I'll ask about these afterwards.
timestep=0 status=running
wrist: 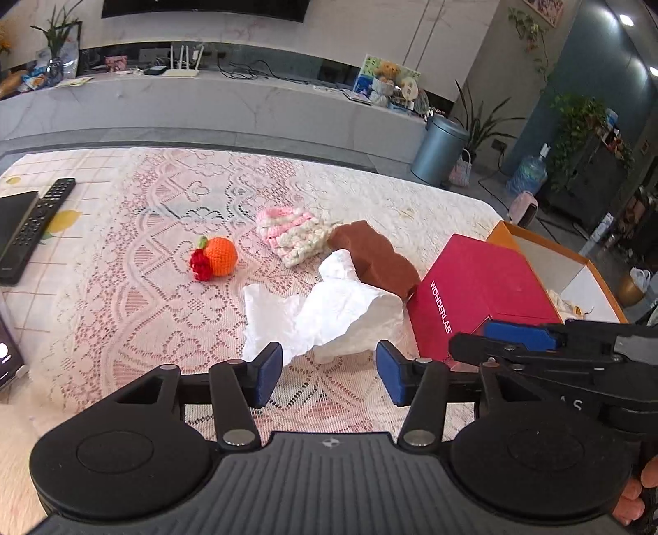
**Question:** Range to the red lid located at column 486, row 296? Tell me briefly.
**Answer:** Somewhere near 0.247 metres.

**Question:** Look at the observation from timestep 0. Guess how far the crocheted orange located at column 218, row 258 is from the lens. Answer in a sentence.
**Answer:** It's about 0.304 metres away.

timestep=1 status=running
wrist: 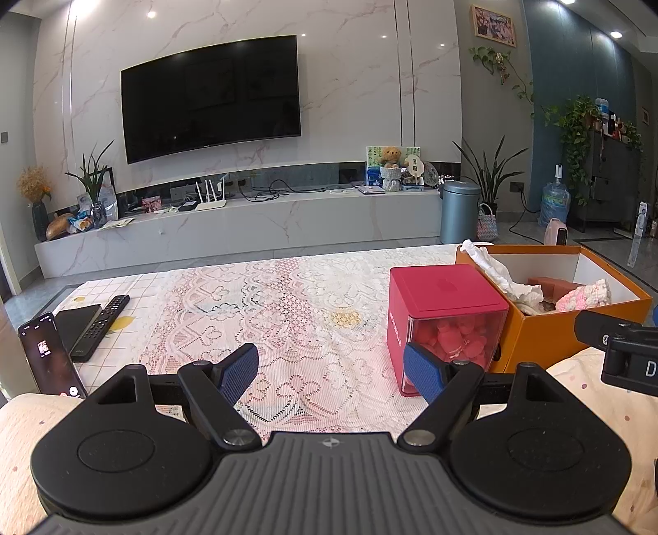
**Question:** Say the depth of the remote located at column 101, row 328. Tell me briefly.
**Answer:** 0.452 metres, roughly.

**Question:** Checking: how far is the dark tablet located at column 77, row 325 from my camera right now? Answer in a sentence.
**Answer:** It's roughly 0.454 metres from the lens.

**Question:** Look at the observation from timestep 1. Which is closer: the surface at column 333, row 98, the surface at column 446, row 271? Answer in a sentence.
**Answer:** The surface at column 446, row 271 is closer to the camera.

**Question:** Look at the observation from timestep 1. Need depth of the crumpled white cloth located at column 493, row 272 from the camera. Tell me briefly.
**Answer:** Somewhere near 0.365 metres.

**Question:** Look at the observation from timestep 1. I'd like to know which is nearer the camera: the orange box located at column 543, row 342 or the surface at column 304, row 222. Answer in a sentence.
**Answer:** The orange box located at column 543, row 342 is nearer.

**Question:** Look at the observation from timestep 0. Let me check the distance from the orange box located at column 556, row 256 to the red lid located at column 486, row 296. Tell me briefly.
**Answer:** Somewhere around 0.330 metres.

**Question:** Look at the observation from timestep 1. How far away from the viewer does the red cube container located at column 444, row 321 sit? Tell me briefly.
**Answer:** Estimated at 0.302 metres.

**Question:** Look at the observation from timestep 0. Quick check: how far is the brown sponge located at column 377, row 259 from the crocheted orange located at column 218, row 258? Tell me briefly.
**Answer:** ~0.179 metres

